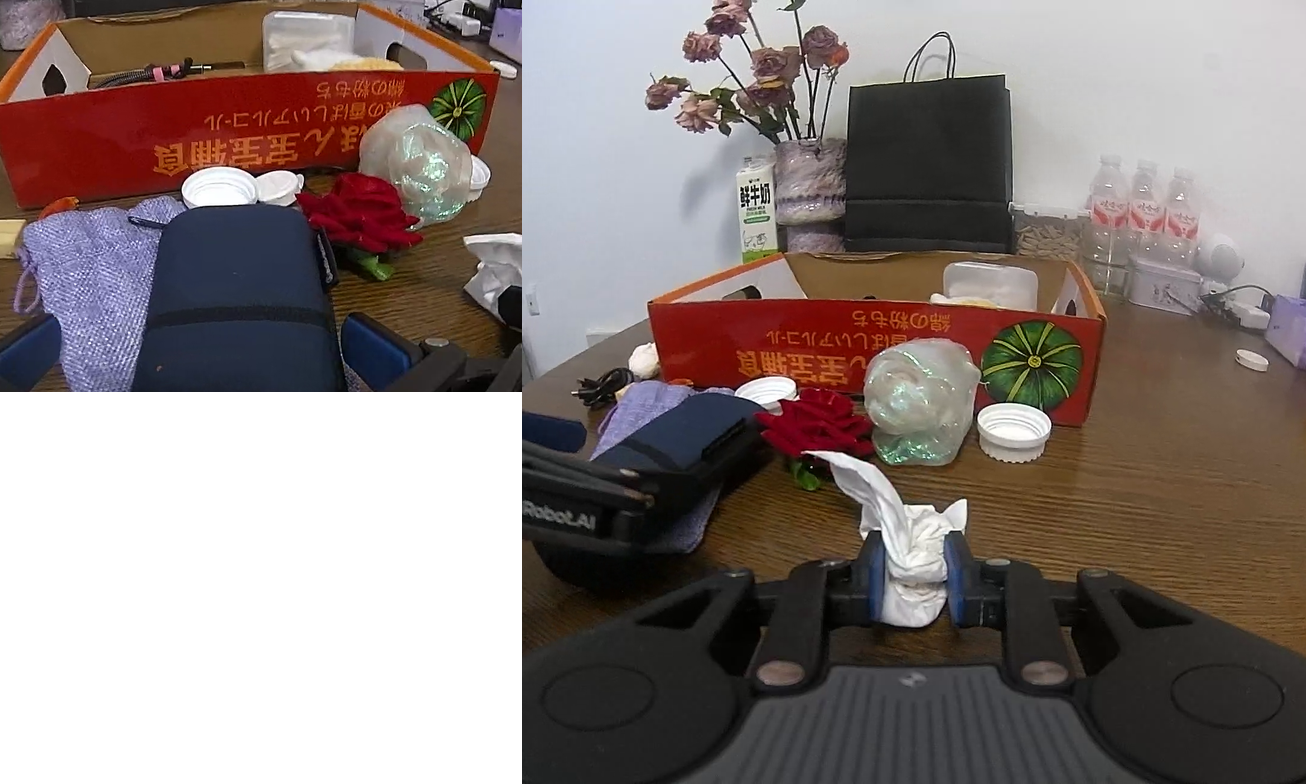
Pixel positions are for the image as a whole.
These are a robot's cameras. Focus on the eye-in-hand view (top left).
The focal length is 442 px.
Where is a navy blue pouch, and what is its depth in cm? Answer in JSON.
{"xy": [240, 315], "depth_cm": 14.8}
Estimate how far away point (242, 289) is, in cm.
15.7
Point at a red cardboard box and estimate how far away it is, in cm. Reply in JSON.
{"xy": [240, 143], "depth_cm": 25.1}
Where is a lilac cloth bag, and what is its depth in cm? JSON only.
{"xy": [93, 273], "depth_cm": 18.9}
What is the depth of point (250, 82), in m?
0.227
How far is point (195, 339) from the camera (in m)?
0.142
